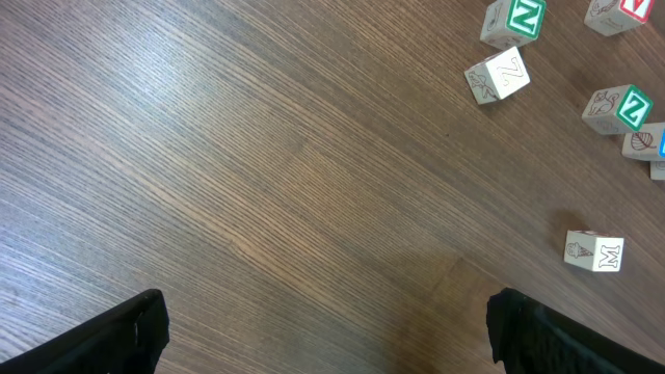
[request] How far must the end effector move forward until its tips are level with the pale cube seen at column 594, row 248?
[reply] 162mm
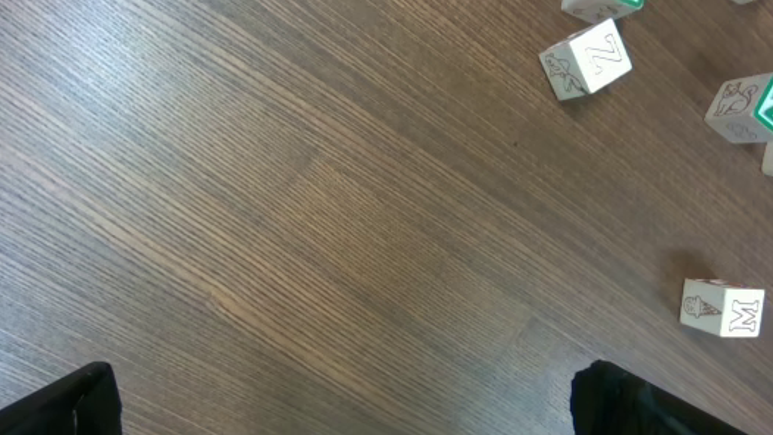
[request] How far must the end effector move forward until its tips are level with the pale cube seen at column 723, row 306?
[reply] 162mm
